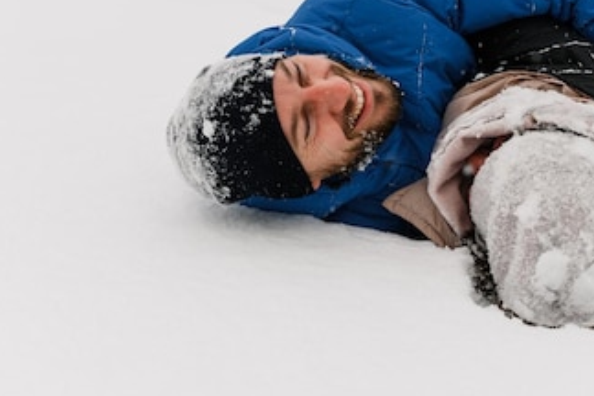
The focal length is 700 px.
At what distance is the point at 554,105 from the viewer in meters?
1.18

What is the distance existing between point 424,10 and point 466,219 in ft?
1.81

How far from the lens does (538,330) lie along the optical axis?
96 centimetres

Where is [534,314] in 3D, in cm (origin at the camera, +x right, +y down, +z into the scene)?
(36, 18, 105)

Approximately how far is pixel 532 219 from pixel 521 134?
7.2 inches

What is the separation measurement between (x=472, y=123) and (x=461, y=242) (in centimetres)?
23

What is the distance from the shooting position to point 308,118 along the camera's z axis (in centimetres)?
126

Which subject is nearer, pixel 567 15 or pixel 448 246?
pixel 448 246

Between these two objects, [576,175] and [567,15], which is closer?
[576,175]

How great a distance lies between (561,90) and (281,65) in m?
0.56

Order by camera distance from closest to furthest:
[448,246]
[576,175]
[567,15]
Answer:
[576,175] → [448,246] → [567,15]

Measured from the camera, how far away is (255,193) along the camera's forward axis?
1.30 meters

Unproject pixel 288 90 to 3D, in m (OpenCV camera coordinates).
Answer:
(-0.01, -0.19, 1.23)

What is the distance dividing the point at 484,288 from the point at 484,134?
27 cm

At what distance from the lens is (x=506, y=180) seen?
1.11 m

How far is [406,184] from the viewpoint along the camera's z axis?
1.47 metres

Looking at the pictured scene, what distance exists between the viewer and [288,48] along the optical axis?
135 centimetres

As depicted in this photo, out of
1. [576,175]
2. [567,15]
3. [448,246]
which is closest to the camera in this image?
[576,175]

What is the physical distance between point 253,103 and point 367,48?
439 millimetres

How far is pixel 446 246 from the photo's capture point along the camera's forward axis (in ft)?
4.38

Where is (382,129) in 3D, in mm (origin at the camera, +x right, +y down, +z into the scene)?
(172, -139, 1395)

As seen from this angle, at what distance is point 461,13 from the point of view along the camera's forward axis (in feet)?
5.36
